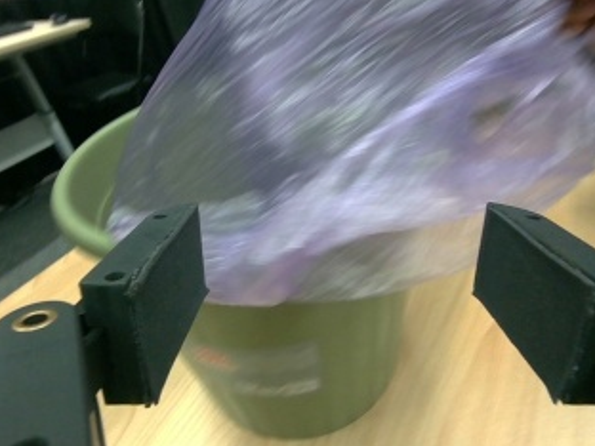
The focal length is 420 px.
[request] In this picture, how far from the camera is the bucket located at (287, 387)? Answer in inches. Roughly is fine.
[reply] ~9 in
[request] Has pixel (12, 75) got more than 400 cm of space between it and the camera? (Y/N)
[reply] N
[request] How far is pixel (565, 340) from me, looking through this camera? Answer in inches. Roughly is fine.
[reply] ~3 in
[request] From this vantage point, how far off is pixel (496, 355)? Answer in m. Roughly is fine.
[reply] ~0.32 m
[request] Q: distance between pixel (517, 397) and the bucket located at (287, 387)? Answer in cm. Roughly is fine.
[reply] ~17 cm
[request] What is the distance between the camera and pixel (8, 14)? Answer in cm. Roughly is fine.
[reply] ~182 cm
